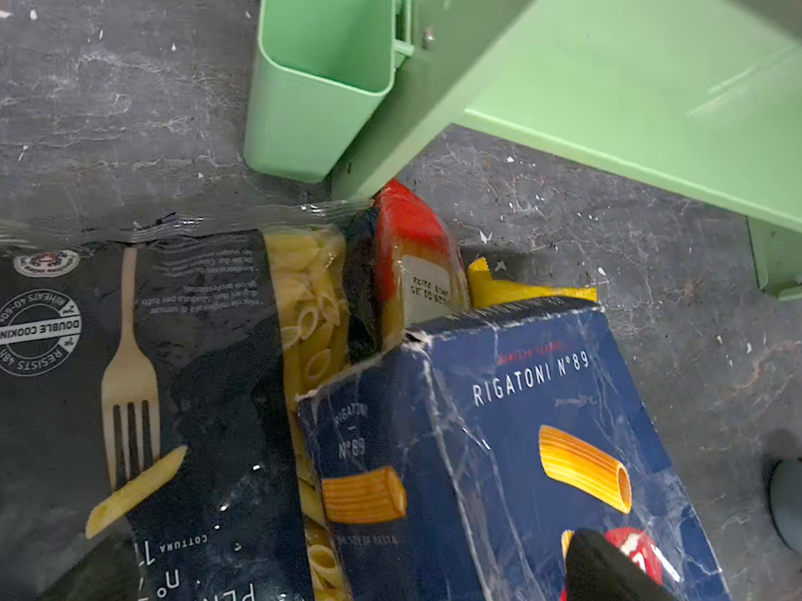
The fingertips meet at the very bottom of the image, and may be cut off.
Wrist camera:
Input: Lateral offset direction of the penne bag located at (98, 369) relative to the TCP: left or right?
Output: Left
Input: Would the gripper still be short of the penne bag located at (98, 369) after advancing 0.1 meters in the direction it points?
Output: No
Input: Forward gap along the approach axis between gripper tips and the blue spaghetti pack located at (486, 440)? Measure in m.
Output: 0.050 meters
